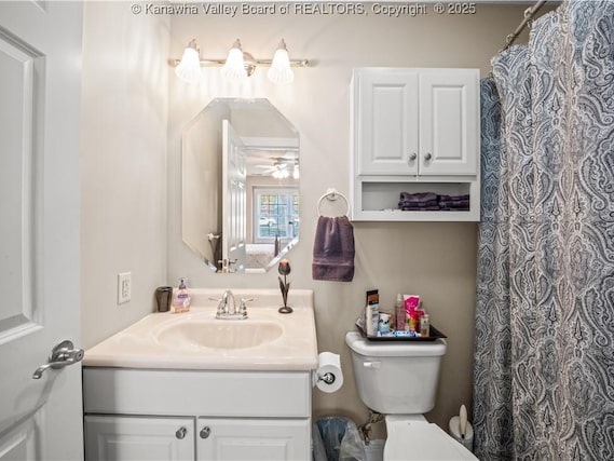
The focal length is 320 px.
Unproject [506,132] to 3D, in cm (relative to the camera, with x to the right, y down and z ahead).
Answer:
(82, -40, 132)

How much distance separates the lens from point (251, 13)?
1.60 metres

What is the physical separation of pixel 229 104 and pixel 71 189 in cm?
100

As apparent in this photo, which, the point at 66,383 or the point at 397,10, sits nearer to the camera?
the point at 66,383

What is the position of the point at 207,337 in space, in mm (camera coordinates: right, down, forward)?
(-420, 451, 1344)

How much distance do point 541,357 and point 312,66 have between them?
1.56 m

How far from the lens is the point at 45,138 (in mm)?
682

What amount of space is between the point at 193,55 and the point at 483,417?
2132 millimetres

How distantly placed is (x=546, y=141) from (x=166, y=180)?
1604mm

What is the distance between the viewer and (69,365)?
745 millimetres

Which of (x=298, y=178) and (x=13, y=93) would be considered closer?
(x=13, y=93)

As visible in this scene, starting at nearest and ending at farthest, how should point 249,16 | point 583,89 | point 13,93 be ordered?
1. point 13,93
2. point 583,89
3. point 249,16

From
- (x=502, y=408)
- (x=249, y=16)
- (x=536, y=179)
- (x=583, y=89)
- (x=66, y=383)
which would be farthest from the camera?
(x=249, y=16)

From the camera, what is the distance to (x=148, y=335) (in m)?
1.16

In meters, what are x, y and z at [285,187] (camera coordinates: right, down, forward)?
(-0.11, -0.21, 1.59)

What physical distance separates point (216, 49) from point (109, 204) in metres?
0.98

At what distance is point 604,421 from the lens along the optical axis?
2.86 feet

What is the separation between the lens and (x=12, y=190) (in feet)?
2.03

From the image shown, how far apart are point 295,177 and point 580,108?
42.4 inches

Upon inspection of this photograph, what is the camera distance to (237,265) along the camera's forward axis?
62.6 inches

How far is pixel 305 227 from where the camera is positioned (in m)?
1.61

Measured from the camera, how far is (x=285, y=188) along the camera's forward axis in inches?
62.5

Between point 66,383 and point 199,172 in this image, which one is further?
point 199,172
